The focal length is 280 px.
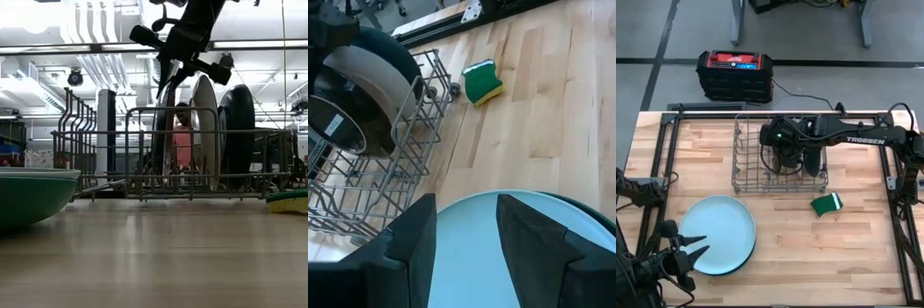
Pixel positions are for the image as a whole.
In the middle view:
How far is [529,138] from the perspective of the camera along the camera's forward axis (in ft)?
1.42

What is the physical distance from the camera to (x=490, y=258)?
32.0 cm

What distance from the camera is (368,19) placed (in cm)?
328.2

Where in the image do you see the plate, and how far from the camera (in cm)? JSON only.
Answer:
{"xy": [569, 218], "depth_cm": 29.0}

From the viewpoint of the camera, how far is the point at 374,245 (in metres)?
0.07

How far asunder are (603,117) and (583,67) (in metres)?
0.12

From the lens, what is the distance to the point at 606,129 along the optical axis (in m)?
0.39

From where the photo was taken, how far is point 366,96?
40.6 centimetres

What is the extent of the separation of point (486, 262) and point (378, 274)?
11.89 inches

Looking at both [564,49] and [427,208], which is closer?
[427,208]

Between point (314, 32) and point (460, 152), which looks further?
point (460, 152)

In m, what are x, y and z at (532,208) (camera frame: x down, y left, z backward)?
(0.018, -0.022, -0.090)

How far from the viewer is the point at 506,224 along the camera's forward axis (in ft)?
0.31

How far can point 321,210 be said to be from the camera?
19.79 inches

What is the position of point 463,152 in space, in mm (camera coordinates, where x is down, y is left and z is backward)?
(-2, -1, -471)

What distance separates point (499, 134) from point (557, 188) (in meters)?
0.14

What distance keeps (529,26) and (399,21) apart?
3.03 meters

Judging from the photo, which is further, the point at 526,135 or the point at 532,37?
the point at 532,37
